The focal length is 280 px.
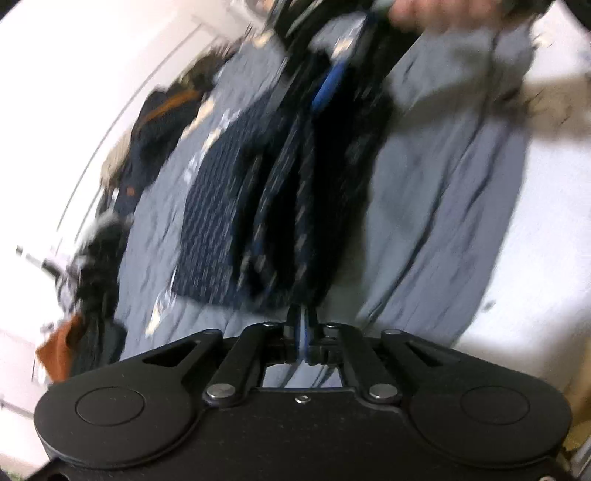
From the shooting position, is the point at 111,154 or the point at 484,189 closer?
the point at 484,189

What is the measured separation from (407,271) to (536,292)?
0.299 feet

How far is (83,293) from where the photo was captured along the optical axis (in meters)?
0.495

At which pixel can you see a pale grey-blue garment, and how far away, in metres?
[454,192], 0.176 metres

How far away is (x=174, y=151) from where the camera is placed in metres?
0.767

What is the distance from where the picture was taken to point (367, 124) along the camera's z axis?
0.720 ft

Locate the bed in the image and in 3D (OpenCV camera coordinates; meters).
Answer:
(155, 207), at (-0.367, -0.094, 0.612)

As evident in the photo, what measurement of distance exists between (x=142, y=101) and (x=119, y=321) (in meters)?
1.545

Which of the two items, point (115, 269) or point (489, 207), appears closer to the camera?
point (489, 207)

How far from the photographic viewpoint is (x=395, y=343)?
87mm

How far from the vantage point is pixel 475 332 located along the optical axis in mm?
136

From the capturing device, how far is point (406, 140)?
213mm

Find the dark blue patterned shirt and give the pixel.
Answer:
(258, 207)

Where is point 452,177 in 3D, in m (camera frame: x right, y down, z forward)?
(0.111, -0.050, 0.180)

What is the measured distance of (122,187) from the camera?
36.47 inches

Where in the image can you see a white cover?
(546, 229)

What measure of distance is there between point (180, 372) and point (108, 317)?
600mm

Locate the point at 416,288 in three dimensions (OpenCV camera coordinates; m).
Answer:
(0.073, 0.028, 0.166)

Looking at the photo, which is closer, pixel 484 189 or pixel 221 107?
pixel 484 189

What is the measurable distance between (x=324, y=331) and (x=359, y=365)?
0.038m

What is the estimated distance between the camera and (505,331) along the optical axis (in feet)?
0.409
